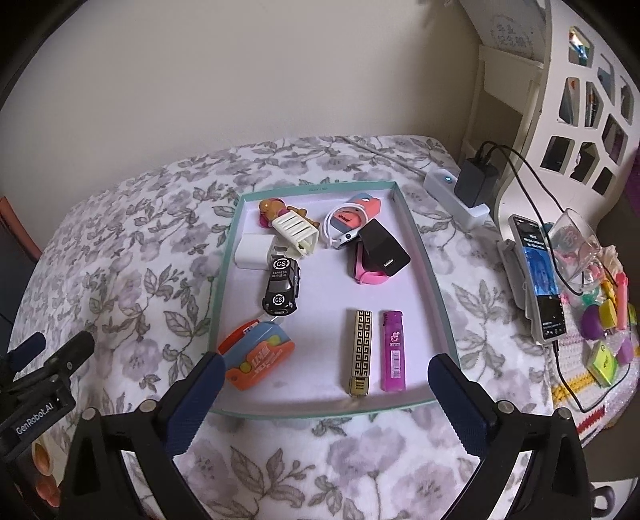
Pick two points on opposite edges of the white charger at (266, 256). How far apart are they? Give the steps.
Real size ≈ 4.3 cm
Edges: (266, 270), (268, 234)
Size in the image = sqrt((268 - 266)^2 + (270 - 234)^2) = 36 px
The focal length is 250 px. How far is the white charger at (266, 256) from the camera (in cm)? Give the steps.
Distance = focal length * real size / size in the image = 250 * 4.3 / 36 = 29.9 cm
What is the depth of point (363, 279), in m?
0.262
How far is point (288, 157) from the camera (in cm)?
44.1
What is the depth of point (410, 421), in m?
0.191
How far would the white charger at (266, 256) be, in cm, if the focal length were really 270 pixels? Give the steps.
Distance = focal length * real size / size in the image = 270 * 4.3 / 36 = 32.2 cm
